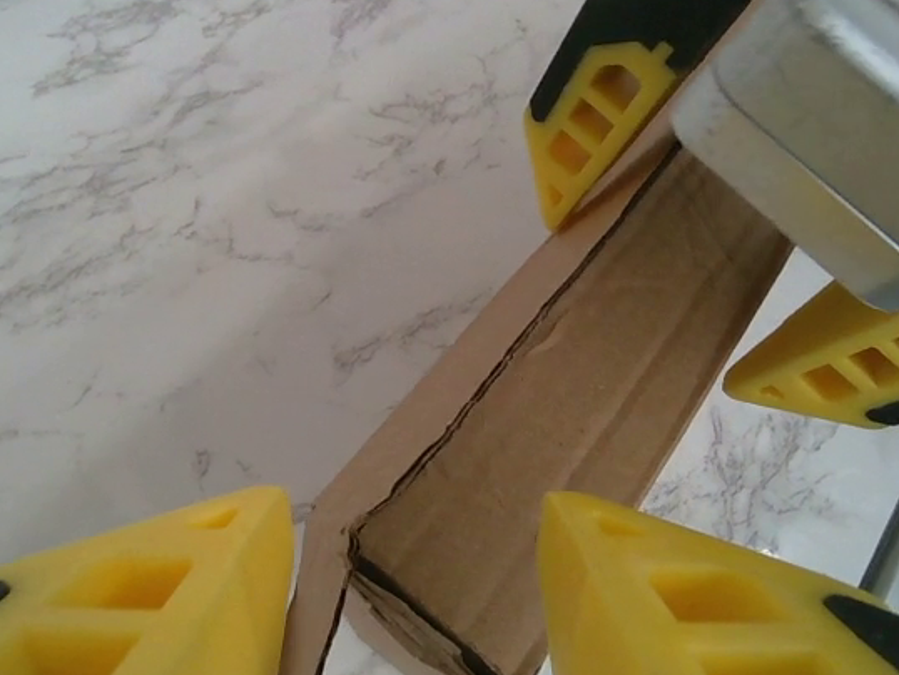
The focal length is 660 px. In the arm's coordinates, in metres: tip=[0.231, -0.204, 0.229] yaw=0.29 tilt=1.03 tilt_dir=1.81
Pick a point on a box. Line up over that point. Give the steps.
Box: at (572, 388)
Going straight down, the gripper lands at: (396, 580)
Offset right in the image: about 0.046 m
Offset up in the image: about 0.050 m
Image right, in the arm's axes = (cos(yaw), sin(yaw)) = (cos(0.29), sin(0.29)) = (0.958, 0.286)
Image up, in the arm's axes = (-sin(yaw), cos(yaw)) = (-0.286, 0.958)
Move = offset right * image right + offset up * image up = 0.046 * (0.958, 0.286) + 0.050 * (-0.286, 0.958) = (0.030, 0.061) m
New position = tip + move = (0.231, -0.204) + (0.030, 0.061) = (0.261, -0.143) m
Length of the move = sqrt(0.030^2 + 0.061^2) = 0.068 m
Lined up before the move (within 0.02 m)? 0.068 >= 0.02, so no
